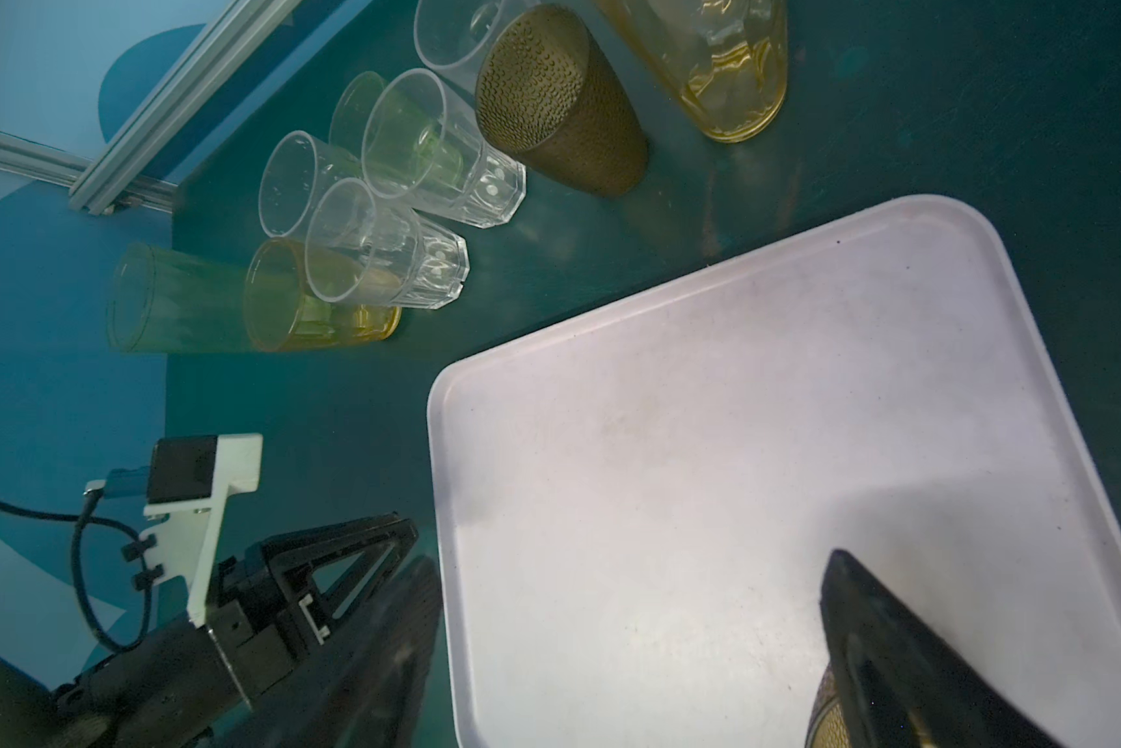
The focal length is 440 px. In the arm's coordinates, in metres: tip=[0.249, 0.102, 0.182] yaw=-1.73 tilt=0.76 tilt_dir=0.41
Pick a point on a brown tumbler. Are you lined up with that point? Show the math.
Brown tumbler: pixel (556, 114)
Spot straight below the gripper: (759, 483)
Error right in the picture ≈ -0.077 m
Error up in the picture ≈ 0.175 m
Picture right, in the arm's axes = (cos(yaw), sin(yaw)) = (cos(-1.73), sin(-1.73)) = (-0.159, -0.987)
Picture up, in the arm's axes = (-sin(yaw), cos(yaw)) = (0.987, -0.159)
Move = error right × picture right + error up × picture up = -0.077 × (-0.159, -0.987) + 0.175 × (0.987, -0.159) = (0.185, 0.048) m
New position = tip + move = (0.249, 0.102) + (0.185, 0.048) = (0.434, 0.150) m
Distance to move = √(0.185² + 0.048²) = 0.191 m
Lined up (within 0.02 m)? 0.191 ≥ 0.02, so no
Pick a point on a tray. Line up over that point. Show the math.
Tray: pixel (812, 399)
Spot straight below the gripper: (759, 483)
Error right in the picture ≈ 0.030 m
Error up in the picture ≈ 0.043 m
Picture right, in the arm's axes = (cos(yaw), sin(yaw)) = (cos(-1.73), sin(-1.73)) = (-0.159, -0.987)
Picture up, in the arm's axes = (-sin(yaw), cos(yaw)) = (0.987, -0.159)
Move = error right × picture right + error up × picture up = 0.030 × (-0.159, -0.987) + 0.043 × (0.987, -0.159) = (0.038, -0.036) m
New position = tip + move = (0.249, 0.102) + (0.038, -0.036) = (0.287, 0.066) m
Distance to move = √(0.038² + (-0.036)²) = 0.052 m
Already lined up (within 0.02 m)? 0.052 ≥ 0.02, so no
